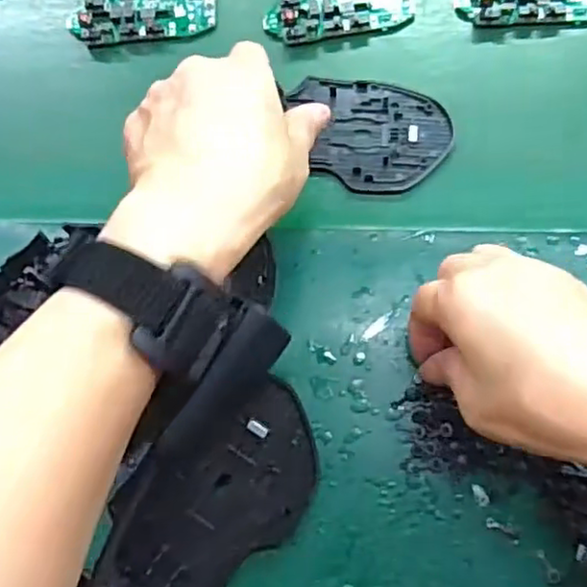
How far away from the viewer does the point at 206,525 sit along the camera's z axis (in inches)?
12.34

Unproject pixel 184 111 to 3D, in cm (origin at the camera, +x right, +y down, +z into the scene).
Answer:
(-4.5, -7.5, 26.7)

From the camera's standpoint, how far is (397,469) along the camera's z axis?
32.1 centimetres

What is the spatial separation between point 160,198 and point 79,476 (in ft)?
0.323

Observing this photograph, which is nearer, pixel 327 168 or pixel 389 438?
pixel 389 438

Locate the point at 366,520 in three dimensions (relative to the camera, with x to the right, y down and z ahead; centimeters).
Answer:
(3.5, 10.5, 31.6)

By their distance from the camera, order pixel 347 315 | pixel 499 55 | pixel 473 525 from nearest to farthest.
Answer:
pixel 473 525, pixel 347 315, pixel 499 55

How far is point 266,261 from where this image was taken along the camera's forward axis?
13.89 inches

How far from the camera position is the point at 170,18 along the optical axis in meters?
0.421

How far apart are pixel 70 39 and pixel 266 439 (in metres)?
0.296

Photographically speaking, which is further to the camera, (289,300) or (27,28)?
(27,28)

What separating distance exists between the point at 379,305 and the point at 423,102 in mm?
134

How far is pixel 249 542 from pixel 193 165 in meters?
0.176

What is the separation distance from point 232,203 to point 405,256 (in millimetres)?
136

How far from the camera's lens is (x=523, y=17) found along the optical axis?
399 mm

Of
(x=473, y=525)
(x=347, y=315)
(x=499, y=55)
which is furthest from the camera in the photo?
(x=499, y=55)

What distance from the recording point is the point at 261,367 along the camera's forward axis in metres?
0.288

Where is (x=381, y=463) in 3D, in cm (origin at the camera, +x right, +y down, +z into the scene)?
(4.3, 8.1, 32.3)

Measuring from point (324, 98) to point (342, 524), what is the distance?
24.0cm

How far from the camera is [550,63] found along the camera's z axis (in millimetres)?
403

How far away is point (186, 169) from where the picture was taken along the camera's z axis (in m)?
0.252

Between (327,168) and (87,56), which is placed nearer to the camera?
(327,168)

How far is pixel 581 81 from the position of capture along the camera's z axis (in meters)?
0.399
